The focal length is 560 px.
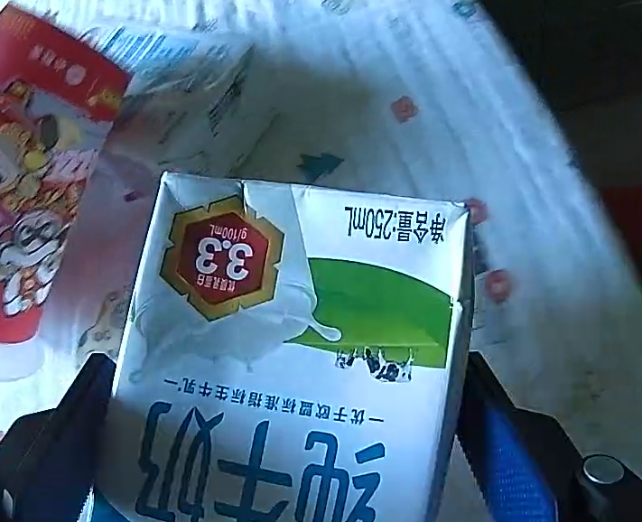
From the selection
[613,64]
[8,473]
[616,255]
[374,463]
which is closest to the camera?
[8,473]

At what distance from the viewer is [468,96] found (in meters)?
0.22

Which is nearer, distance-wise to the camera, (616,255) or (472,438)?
(472,438)

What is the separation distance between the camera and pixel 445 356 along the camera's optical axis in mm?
96

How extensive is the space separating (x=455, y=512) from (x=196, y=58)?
189mm

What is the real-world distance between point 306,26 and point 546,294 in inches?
6.94

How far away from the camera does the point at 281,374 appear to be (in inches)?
3.83

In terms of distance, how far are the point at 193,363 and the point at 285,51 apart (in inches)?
7.84

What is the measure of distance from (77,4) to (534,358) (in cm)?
35.8

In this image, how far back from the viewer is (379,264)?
10.2cm

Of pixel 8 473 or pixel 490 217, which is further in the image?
pixel 490 217

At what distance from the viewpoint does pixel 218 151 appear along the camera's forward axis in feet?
0.70

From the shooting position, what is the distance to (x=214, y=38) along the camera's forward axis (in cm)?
21.1

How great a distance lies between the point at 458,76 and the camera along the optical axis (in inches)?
8.93

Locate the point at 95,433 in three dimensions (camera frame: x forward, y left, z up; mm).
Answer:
(95, 42, -33)

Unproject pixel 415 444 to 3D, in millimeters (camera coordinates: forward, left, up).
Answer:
(92, -17, -32)

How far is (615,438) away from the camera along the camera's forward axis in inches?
5.89

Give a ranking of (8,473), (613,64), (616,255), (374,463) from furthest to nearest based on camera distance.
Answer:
(613,64) > (616,255) > (374,463) > (8,473)

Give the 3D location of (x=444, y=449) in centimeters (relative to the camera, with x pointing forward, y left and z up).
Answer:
(9.3, -2.2, -3.3)

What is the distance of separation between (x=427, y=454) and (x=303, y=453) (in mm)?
21

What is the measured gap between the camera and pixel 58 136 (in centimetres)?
15.9

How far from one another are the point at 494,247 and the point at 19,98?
16.6 cm

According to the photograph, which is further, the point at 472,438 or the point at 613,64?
the point at 613,64
